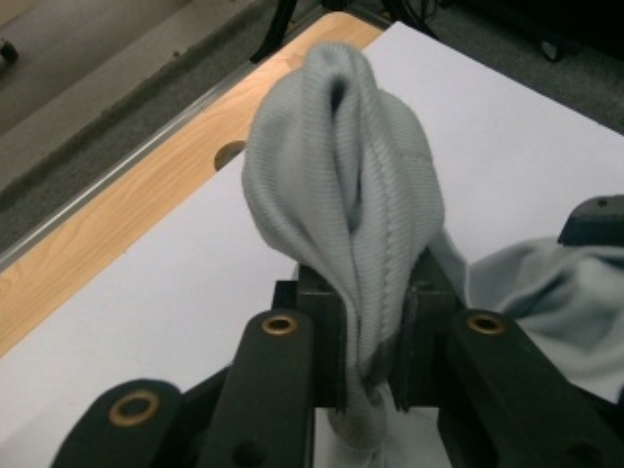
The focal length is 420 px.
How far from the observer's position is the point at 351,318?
3.32 inches

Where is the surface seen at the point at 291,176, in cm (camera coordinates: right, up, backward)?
(-0.4, 1.2, -8.5)

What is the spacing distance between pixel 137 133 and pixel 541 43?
4.129 ft

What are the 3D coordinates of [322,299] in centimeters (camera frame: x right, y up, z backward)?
(0.2, -1.3, -8.2)

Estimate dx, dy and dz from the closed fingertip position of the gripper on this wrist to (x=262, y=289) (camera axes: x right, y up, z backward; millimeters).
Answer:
(-53, -42, -253)

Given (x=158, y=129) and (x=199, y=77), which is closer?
(x=158, y=129)

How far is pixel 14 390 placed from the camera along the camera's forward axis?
0.349 metres

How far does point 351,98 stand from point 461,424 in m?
0.062

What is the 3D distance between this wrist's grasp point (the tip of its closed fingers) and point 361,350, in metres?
0.032

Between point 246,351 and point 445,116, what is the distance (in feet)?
1.361

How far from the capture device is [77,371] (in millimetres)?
351

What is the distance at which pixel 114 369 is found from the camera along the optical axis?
34.8 cm

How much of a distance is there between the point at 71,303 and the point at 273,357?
383mm

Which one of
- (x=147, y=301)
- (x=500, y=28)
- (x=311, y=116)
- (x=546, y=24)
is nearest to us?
(x=311, y=116)

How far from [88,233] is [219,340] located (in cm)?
20.0

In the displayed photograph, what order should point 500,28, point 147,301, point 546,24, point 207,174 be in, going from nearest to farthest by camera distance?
point 147,301 → point 207,174 → point 546,24 → point 500,28

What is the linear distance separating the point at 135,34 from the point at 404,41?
1330mm

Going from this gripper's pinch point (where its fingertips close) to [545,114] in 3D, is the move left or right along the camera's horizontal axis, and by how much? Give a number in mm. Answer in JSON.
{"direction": "right", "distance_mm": 222}

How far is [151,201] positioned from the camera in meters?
0.447

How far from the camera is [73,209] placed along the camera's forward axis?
1196 mm

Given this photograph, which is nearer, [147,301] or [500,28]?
[147,301]

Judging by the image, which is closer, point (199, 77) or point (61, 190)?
point (61, 190)

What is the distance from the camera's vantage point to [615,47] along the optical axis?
43.20 inches

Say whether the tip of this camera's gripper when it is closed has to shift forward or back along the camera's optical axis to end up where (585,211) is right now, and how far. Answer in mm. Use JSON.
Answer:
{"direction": "forward", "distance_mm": 40}

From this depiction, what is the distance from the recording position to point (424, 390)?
0.270ft

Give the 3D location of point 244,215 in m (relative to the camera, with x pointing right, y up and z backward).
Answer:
(-0.064, 0.018, -0.401)

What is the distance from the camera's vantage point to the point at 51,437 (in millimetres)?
330
